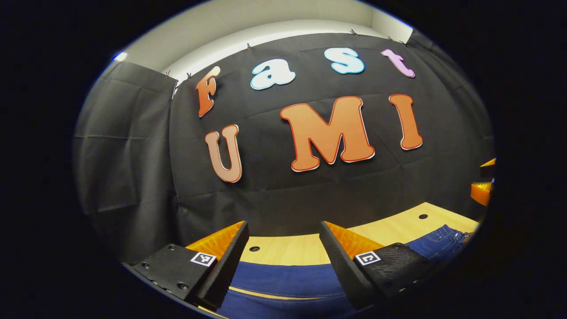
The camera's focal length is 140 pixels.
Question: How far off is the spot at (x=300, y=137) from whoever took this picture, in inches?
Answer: 23.4 in.

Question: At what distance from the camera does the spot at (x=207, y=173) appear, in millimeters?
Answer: 752 mm.

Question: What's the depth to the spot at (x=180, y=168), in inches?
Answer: 29.3 in.

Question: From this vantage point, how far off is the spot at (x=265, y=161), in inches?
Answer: 25.8 in.

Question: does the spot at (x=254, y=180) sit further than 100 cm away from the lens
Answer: No.

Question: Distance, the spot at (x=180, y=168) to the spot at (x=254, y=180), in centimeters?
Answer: 53.5 cm.

